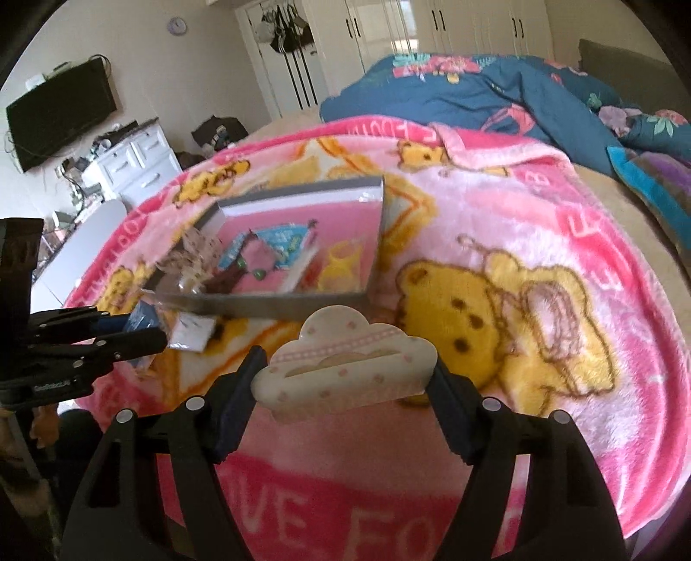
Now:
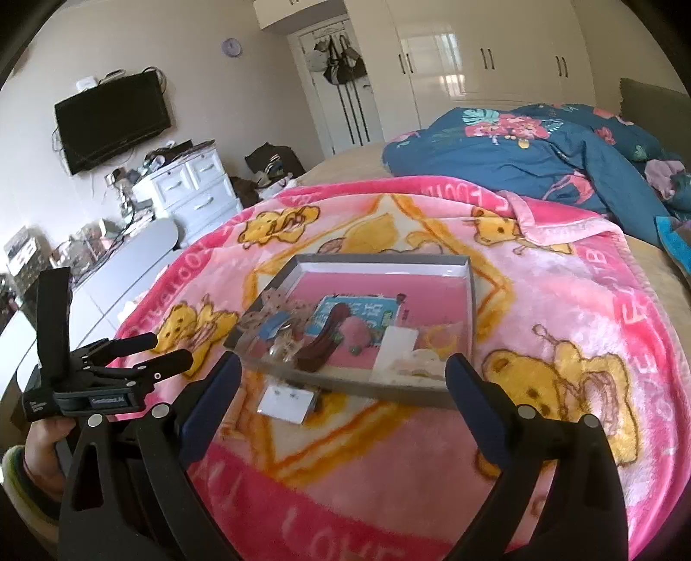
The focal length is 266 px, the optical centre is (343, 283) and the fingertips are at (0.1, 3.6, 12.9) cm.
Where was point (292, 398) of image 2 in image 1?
[196, 327]
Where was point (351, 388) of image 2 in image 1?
[249, 305]
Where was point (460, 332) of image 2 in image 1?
[365, 243]
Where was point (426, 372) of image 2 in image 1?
[328, 285]
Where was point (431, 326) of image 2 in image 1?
[337, 242]
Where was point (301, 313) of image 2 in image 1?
[215, 251]
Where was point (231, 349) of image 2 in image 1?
[150, 291]
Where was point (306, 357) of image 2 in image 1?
[211, 285]
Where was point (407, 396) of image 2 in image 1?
[302, 309]
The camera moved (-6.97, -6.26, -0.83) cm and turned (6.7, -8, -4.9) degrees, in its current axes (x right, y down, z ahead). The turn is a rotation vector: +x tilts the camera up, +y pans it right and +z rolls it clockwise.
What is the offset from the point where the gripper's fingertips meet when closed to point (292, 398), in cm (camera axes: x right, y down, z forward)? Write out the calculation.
Match in image 1: (196, 327)
Lens distortion: too large to triangulate
Depth ≈ 27.3 cm
Right of the camera ≈ -5.7 cm
Down from the camera ≈ 12.8 cm
Offset = (right, down, depth) − fingertips = (-5.7, 12.8, 27.3) − (0.1, 3.6, 12.9) = (-5.8, 9.2, 14.4) cm
If I closed now, would that point be between the fingertips? no
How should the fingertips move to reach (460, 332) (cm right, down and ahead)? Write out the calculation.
Match in image 1: (365, 243)
Lens distortion: too large to triangulate
Depth ≈ 28.2 cm
Right of the camera ≈ 13.4 cm
Down from the camera ≈ 5.6 cm
Offset = (right, down, depth) − fingertips = (13.4, 5.6, 28.2) − (0.1, 3.6, 12.9) = (13.3, 2.0, 15.3) cm
If I closed now, would that point be between the fingertips? no
